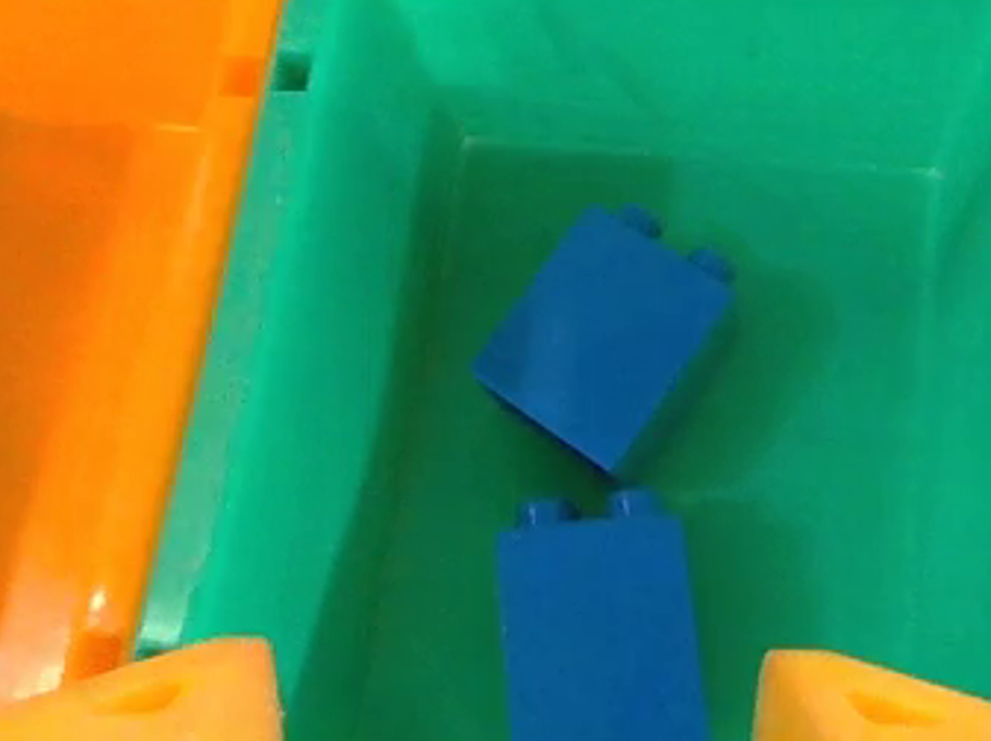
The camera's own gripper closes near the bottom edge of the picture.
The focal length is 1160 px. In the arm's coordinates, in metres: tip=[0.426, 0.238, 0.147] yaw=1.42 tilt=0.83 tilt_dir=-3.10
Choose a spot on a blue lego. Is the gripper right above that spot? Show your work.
Blue lego: pixel (592, 589)
Where the gripper would land: (644, 711)
Offset right in the picture ≈ -0.008 m
Offset up in the picture ≈ 0.019 m
Picture right, in the arm's axes = (cos(yaw), sin(yaw)) = (cos(1.42), sin(1.42)) = (0.150, 0.989)
Picture up, in the arm's axes = (-sin(yaw), cos(yaw)) = (-0.989, 0.150)
Move = offset right × picture right + offset up × picture up = -0.008 × (0.150, 0.989) + 0.019 × (-0.989, 0.150) = (-0.020, -0.005) m
Target = tip + move = (0.426, 0.238) + (-0.020, -0.005) = (0.406, 0.233) m
Length of the move = √((-0.020)² + (-0.005)²) = 0.021 m
Lined up (within 0.02 m)? 0.021 ≥ 0.02, so no
